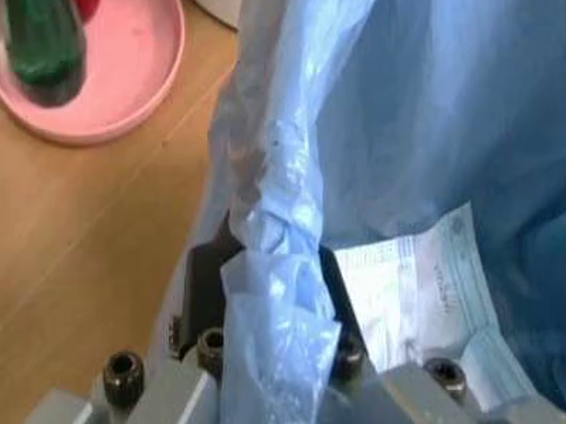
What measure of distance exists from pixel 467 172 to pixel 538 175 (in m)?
0.03

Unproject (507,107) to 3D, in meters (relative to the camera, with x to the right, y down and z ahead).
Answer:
(0.097, -0.034, 0.217)

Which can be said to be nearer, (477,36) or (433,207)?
(477,36)

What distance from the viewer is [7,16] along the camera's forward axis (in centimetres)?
38.4

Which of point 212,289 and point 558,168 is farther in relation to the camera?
point 558,168

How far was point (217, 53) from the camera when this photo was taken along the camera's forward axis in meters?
0.53

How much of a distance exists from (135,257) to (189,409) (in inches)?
14.28

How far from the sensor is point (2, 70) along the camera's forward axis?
429mm

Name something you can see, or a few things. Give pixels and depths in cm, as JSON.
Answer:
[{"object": "green bottle", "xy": [36, 10], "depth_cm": 38.3}, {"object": "white paper", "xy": [420, 297], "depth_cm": 25.3}]

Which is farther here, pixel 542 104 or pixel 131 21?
pixel 131 21

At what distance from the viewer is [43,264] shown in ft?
1.29

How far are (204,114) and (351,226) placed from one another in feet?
0.96

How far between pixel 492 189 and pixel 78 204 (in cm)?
35.1

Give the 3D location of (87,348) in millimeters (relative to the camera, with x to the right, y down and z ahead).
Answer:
(-172, 90, 378)

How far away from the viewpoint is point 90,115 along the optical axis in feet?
1.48

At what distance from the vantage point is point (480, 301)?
257 mm

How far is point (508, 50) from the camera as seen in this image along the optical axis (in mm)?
202

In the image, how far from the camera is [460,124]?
0.719 ft
